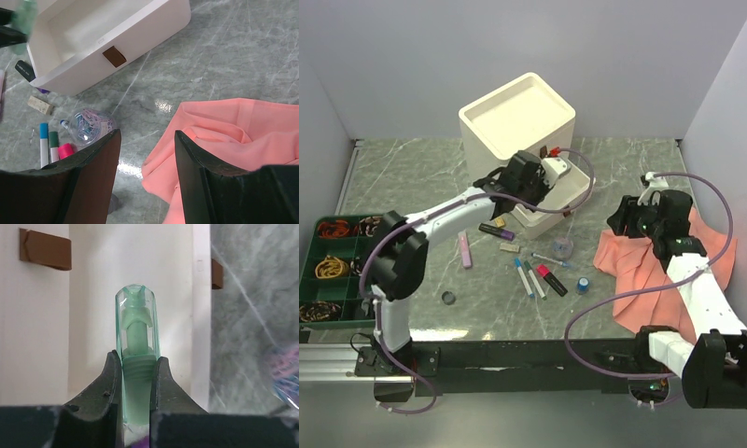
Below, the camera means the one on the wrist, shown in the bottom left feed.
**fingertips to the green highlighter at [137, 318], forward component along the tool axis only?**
About 1.1 cm

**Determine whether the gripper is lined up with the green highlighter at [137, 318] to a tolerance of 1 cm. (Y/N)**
N

